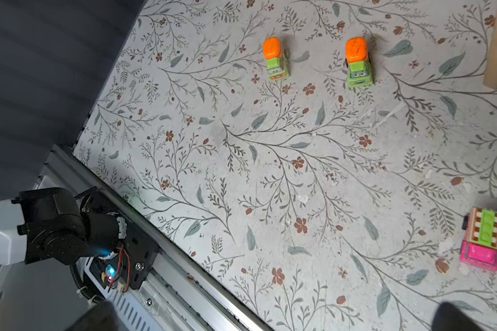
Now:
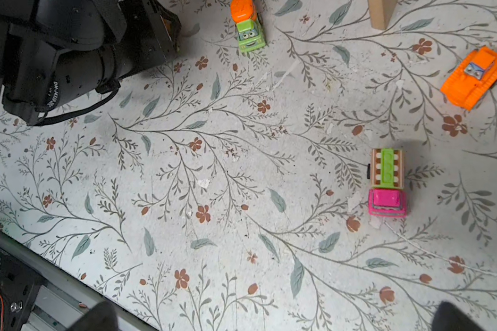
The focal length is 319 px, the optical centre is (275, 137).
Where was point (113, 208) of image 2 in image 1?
[221, 203]
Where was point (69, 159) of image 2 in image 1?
[185, 153]
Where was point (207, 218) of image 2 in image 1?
[304, 229]
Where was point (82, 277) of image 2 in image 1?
[192, 254]
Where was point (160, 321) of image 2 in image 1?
[257, 306]
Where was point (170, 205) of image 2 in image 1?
[271, 211]
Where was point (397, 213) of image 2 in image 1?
[488, 267]
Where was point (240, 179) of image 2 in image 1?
[337, 202]
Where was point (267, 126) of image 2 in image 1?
[367, 160]
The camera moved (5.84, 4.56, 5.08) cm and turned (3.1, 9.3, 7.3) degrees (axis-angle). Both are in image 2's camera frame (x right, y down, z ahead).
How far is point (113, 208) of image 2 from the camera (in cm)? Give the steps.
Match in image 1: (221, 203)
Lens distortion: small
Without the rotation = (221, 203) rotated by (-3.1, -9.3, -7.3) degrees = (175, 234)
Disparity in x = 175 - 113 = 62 px
Pixels from centre = 175 - 275 = -100 px
Depth = (focal length * move right - pixels from centre * move ahead) / disparity = (319 * 5.84 - (-100) * 5.08) / 62 = (1862.96 - (-508)) / 62 = 2370.96 / 62 = 38.2 cm
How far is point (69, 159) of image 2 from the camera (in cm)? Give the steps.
Match in image 1: (185, 153)
Lens distortion: small
Without the rotation = (185, 153) rotated by (-3.1, -9.3, -7.3) degrees = (130, 187)
Disparity in x = 130 - 69 = 61 px
Pixels from centre = 130 - 275 = -145 px
Depth = (focal length * move right - pixels from centre * move ahead) / disparity = (319 * 5.84 - (-145) * 5.08) / 61 = (1862.96 - (-736.6)) / 61 = 2599.56 / 61 = 42.6 cm
